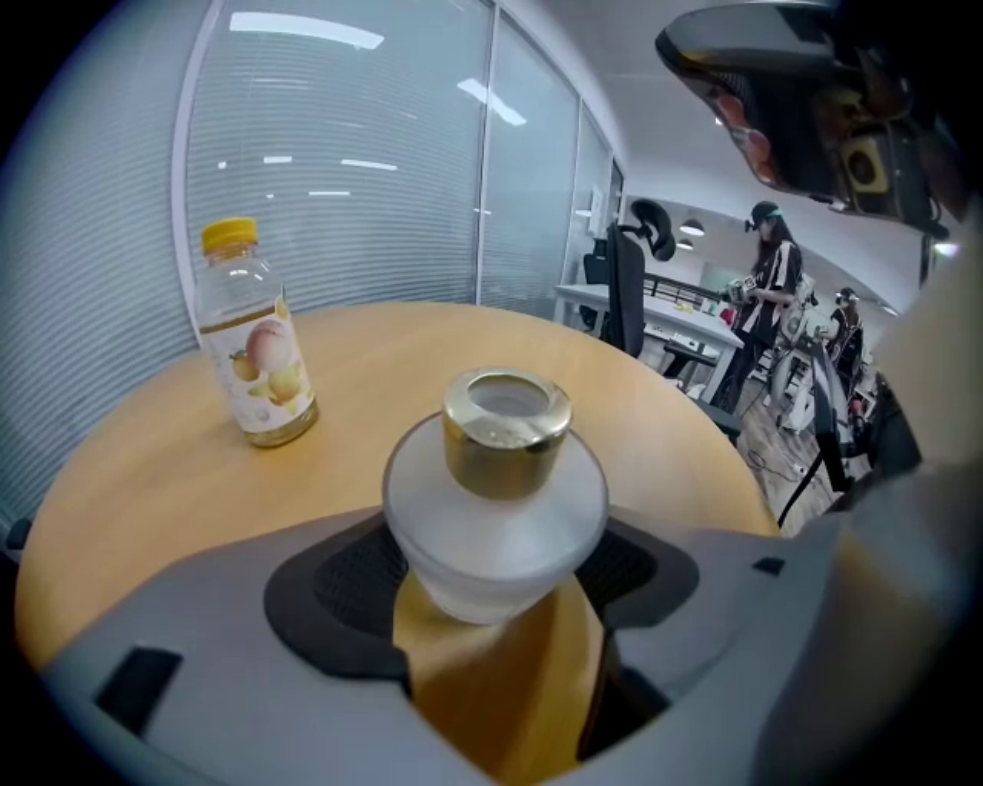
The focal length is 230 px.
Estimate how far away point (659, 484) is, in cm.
14.5
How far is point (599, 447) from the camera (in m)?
0.18
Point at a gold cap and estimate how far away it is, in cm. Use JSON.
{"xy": [486, 438], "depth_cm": 4.5}
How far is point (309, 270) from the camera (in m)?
0.53
